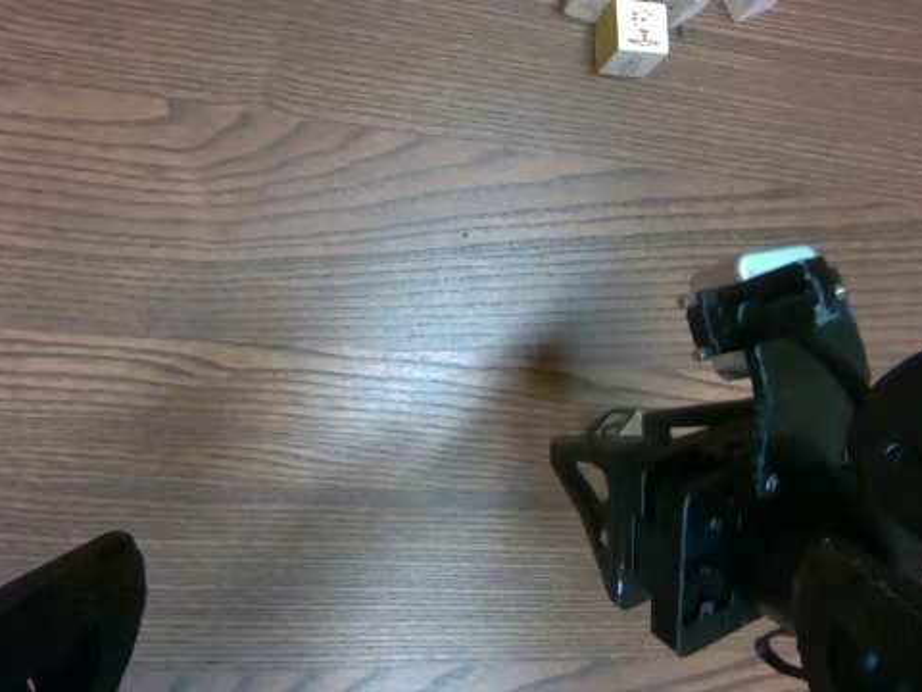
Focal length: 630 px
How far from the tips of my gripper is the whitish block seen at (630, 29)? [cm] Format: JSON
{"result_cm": 33.7}
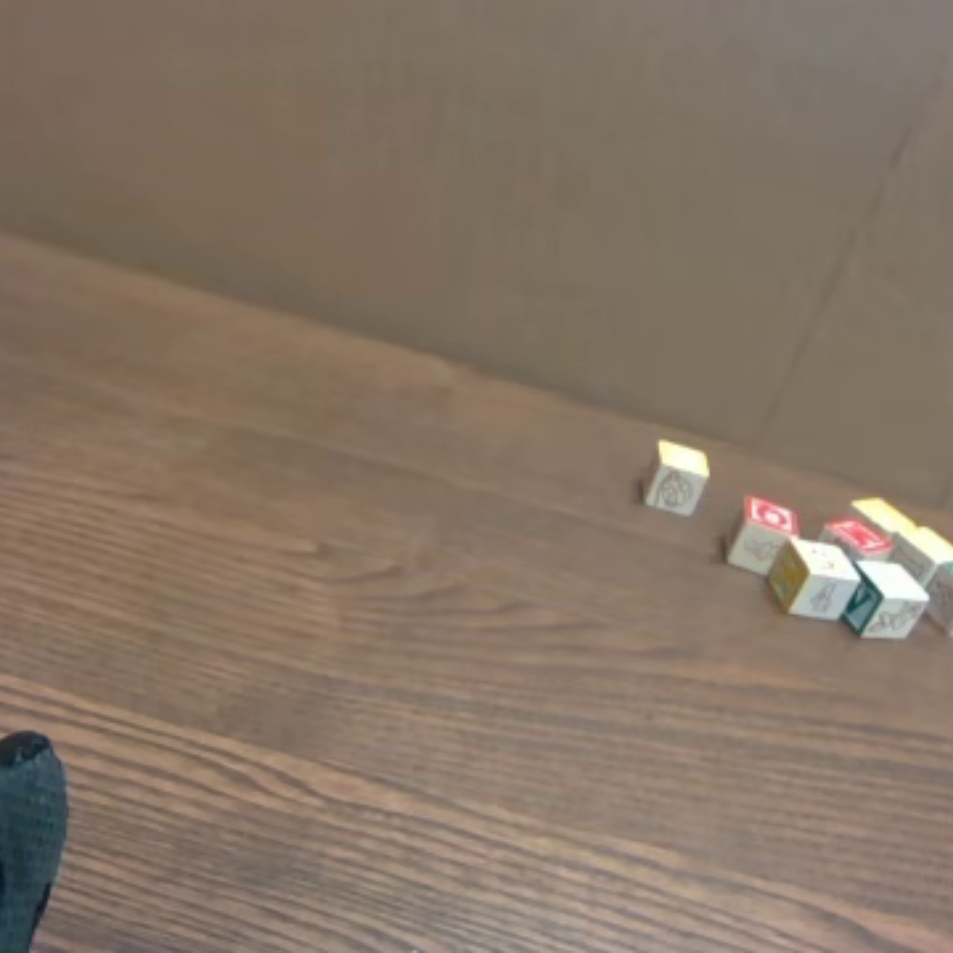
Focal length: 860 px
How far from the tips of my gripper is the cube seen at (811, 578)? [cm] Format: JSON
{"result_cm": 38.2}
